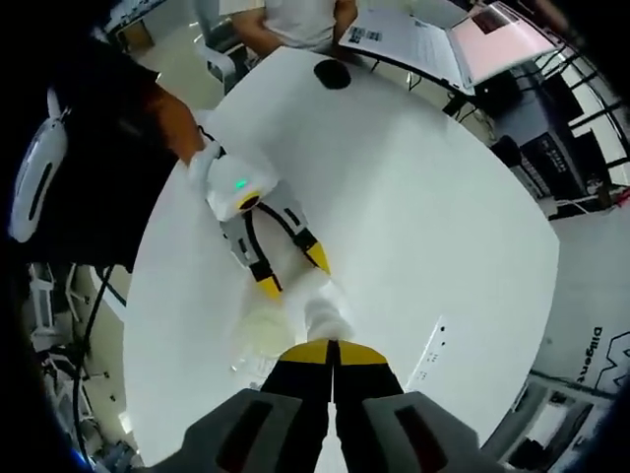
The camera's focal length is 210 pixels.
Query: Which is at a greater distance from the camera, the surface at <484, 126> or the surface at <381, 117>? Use a full sentence.
Result: Seen from the camera, of the surface at <484, 126> and the surface at <381, 117> the further one is the surface at <484, 126>.
Query: Measure how far the surface at <430, 210> and the surface at <280, 167> are from each other. Answer in inches. Use a full sentence.
Result: Measured in 3D, the distance from the surface at <430, 210> to the surface at <280, 167> is 10.2 inches.
Query: How much distance separates the camera from the surface at <280, 167>? Answer in inches. Use a full sentence.
Result: The camera sees the surface at <280, 167> at a depth of 11.7 inches.
